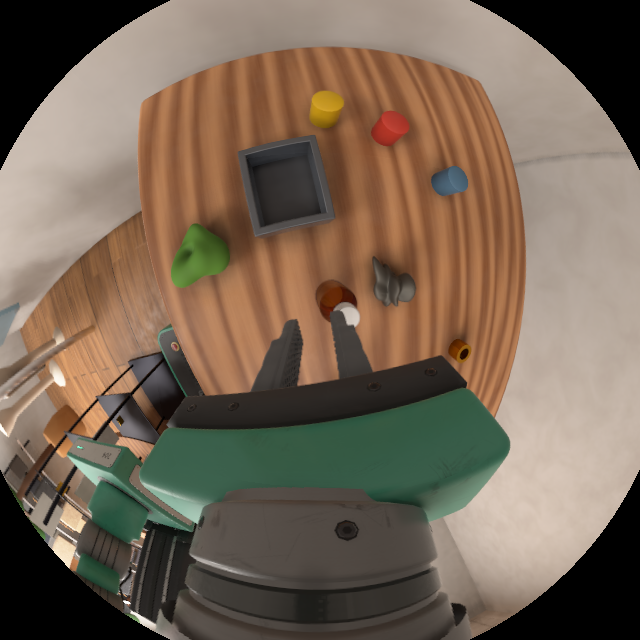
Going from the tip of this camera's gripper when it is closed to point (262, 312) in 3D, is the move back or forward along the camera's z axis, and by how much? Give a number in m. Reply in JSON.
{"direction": "forward", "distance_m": 0.128}

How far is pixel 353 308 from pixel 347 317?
1.1 centimetres

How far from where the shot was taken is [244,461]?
45mm

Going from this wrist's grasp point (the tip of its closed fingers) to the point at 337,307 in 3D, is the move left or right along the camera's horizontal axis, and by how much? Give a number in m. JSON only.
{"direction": "right", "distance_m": 0.021}

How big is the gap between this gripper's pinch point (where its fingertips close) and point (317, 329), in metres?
0.147

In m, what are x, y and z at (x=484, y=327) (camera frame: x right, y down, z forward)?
(0.368, 0.017, 0.377)

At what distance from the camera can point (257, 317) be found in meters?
0.315

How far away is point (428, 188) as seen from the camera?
10.78 inches

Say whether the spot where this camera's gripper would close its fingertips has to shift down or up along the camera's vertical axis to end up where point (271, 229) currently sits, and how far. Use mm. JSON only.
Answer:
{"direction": "up", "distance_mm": 113}

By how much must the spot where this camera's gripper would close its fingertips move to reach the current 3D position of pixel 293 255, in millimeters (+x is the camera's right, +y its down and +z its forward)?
(-34, -99, 106)

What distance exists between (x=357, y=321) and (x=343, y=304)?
0.89 inches

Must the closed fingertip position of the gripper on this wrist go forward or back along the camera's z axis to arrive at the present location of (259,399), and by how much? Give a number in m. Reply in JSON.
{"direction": "back", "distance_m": 0.114}

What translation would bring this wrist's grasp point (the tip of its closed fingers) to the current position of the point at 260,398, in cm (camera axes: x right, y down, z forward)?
(-1.8, 2.2, -11.4)

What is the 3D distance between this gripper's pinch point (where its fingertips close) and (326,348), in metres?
0.165

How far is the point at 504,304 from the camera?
36.6 centimetres

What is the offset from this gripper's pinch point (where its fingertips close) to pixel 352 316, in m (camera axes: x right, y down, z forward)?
(0.036, -0.010, 0.028)

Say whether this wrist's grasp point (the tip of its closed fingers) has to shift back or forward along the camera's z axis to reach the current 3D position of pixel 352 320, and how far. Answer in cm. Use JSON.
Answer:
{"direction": "forward", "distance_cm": 2.9}

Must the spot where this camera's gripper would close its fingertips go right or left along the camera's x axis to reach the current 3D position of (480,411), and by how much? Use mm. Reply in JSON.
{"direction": "right", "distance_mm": 46}

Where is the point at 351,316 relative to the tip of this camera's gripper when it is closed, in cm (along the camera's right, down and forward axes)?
(3.5, -1.0, 2.8)
